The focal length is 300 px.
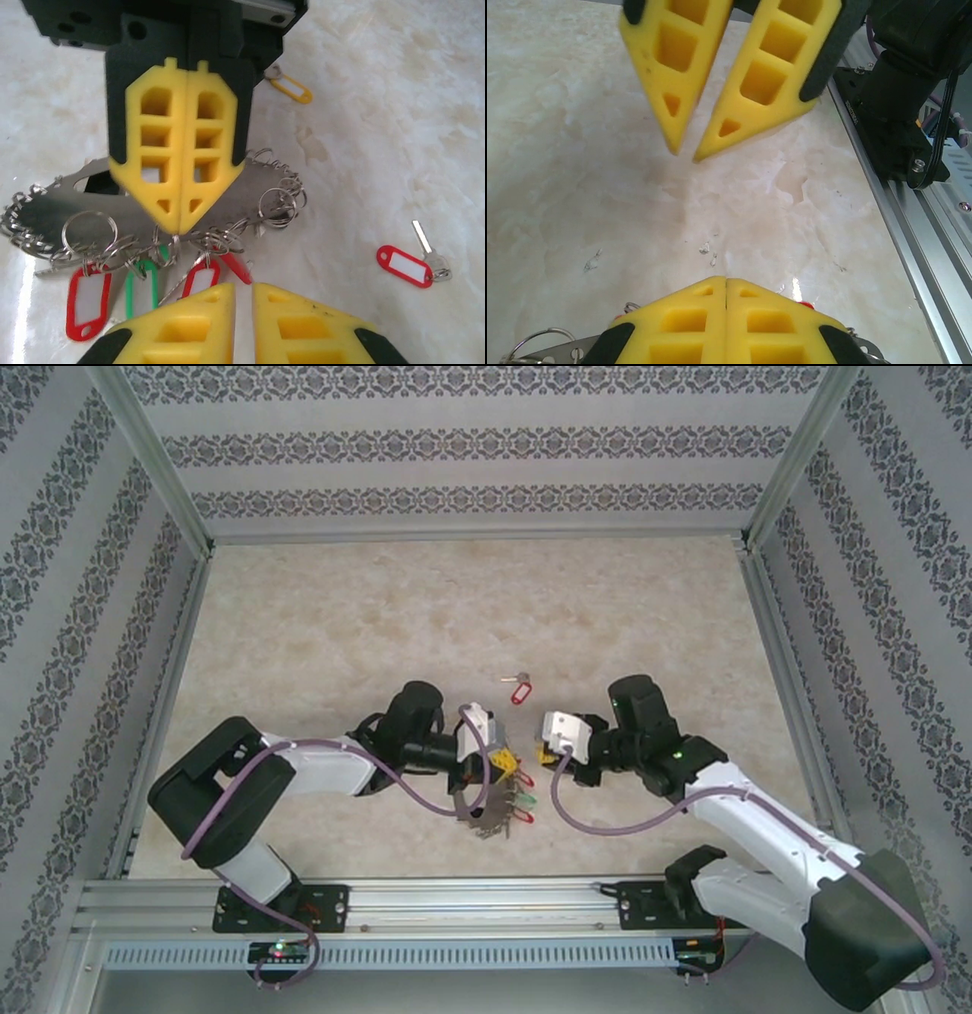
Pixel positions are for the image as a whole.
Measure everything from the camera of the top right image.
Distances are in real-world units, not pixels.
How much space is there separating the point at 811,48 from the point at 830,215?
0.181 meters

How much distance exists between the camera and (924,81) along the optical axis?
0.274 m

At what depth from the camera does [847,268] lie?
0.684ft

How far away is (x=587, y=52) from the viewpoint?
1.188 feet

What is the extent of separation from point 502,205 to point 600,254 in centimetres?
8.2

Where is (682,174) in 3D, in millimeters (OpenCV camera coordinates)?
(-34, -8, 247)

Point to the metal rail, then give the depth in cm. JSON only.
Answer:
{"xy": [934, 227], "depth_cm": 24.4}

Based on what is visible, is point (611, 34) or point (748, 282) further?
point (611, 34)

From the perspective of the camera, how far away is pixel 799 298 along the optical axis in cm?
19.0

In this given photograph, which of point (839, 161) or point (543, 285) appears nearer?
point (543, 285)

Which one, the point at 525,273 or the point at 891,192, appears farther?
the point at 891,192

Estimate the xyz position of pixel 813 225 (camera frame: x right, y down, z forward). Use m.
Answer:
(0.068, 0.032, 0.230)

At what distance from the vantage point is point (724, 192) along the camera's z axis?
0.241m

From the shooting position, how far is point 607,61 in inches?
13.94

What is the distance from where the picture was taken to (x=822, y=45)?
0.080 meters

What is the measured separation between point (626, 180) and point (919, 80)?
0.278 meters

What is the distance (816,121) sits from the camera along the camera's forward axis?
323mm

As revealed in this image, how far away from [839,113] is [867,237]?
0.545 feet
